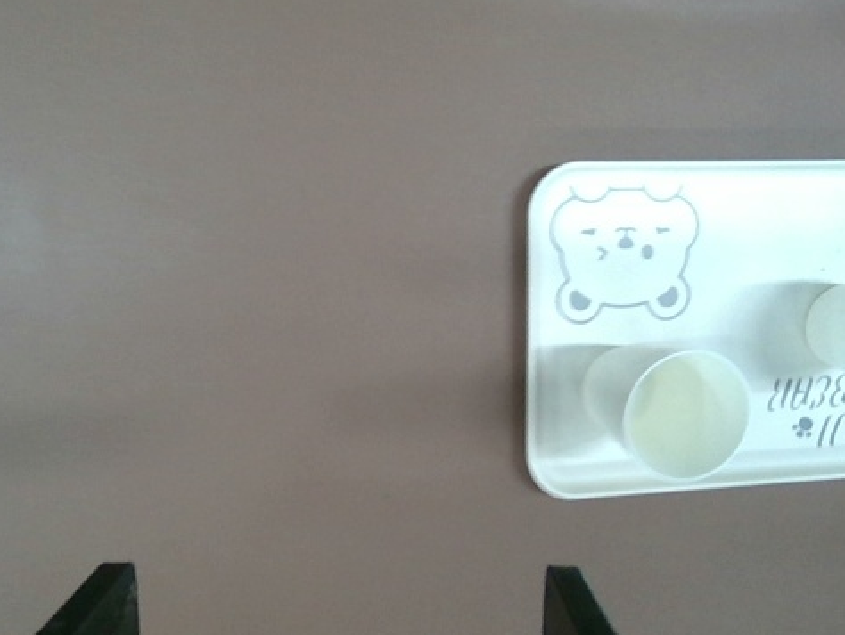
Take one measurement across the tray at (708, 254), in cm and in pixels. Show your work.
Actual size ≈ 22.4 cm
Opposite edges: (735, 163), (738, 486)
Size in pixels = √((738 - 735)² + (486 - 163)²) = 323 px
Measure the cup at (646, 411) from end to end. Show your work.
Actual size ≈ 9.4 cm
Opposite edges: (587, 409), (747, 417)
Size in pixels = √((747 - 587)² + (417 - 409)²) = 160 px
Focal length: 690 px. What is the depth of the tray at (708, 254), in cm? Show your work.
Distance = focal length · actual size / size in pixels = 690 · 22.4 / 323 = 47.9 cm
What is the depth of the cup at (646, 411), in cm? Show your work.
Distance = focal length · actual size / size in pixels = 690 · 9.4 / 160 = 40.5 cm
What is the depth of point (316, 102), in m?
0.421
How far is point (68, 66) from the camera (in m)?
0.401
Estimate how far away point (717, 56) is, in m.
0.449
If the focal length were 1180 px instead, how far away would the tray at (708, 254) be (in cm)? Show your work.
Distance = focal length · actual size / size in pixels = 1180 · 22.4 / 323 = 81.8 cm
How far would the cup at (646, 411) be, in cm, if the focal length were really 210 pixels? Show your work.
Distance = focal length · actual size / size in pixels = 210 · 9.4 / 160 = 12.3 cm
